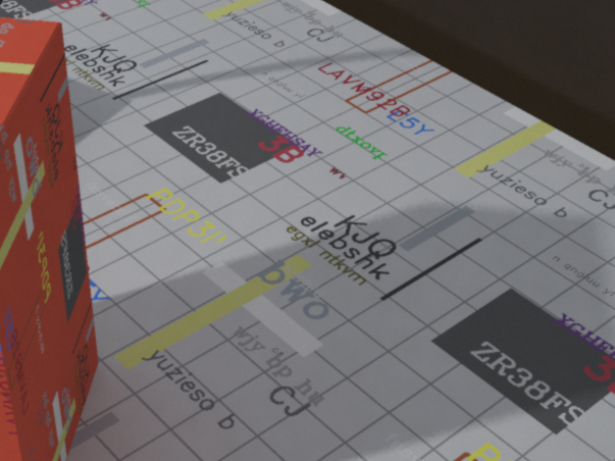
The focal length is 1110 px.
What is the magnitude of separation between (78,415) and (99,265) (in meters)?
0.09

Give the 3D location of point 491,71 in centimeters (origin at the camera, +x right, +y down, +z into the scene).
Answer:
(17.2, -14.9, 104.5)

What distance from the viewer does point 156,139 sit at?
0.57 metres

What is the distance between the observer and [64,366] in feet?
1.29

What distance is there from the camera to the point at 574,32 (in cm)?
95.3

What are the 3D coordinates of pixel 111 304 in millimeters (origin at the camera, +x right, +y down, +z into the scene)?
(-85, 32, 477)

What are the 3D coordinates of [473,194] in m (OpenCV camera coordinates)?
(0.082, -0.018, 0.550)

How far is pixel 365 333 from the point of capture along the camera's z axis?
18.53 inches

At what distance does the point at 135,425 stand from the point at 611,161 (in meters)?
0.29

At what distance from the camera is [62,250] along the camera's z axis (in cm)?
37.7

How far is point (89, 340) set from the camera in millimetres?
429

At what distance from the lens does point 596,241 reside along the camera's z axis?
0.53 metres

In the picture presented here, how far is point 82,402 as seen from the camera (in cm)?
42.6

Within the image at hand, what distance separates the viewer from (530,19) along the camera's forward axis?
0.98 meters
